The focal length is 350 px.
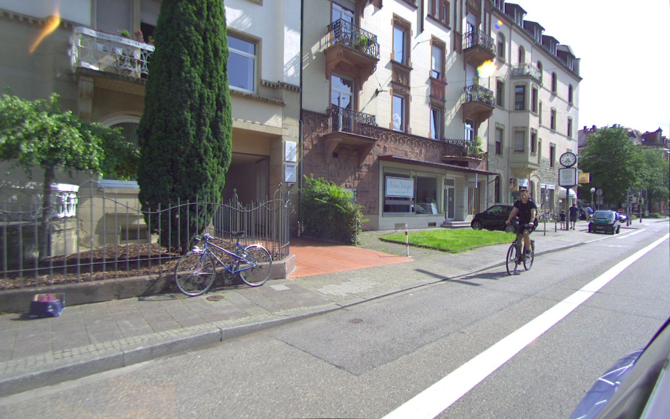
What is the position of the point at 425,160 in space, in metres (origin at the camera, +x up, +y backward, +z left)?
(2.28, -18.31, -5.04)

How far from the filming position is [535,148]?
27679 mm

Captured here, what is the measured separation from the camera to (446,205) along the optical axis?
23.7 meters

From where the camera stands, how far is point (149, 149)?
5.87 meters

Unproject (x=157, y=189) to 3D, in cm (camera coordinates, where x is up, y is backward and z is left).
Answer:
(27, -584, 291)

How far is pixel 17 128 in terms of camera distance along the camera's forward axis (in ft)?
15.9

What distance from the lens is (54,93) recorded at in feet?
16.9

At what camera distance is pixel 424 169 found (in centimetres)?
1970

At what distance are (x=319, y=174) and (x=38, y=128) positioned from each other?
10.7 meters

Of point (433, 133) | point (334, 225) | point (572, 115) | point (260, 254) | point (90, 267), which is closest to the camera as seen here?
point (90, 267)

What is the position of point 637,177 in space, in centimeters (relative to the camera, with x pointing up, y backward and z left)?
(362, -4735, -4197)

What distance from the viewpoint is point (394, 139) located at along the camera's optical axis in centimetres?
1803

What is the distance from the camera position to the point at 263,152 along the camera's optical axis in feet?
45.6

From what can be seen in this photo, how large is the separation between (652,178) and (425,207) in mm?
51403

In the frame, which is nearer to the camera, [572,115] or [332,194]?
[332,194]

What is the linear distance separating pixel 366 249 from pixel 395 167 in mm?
9213

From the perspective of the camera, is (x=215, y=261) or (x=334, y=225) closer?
(x=215, y=261)

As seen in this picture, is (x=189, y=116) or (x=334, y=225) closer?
(x=189, y=116)

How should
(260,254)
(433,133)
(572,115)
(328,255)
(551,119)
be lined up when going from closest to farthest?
(260,254) → (328,255) → (433,133) → (551,119) → (572,115)

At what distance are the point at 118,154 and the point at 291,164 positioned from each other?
815cm

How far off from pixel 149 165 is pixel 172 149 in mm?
459

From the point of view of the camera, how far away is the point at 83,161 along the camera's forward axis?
17.3 ft

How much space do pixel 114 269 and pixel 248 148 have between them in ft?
28.3
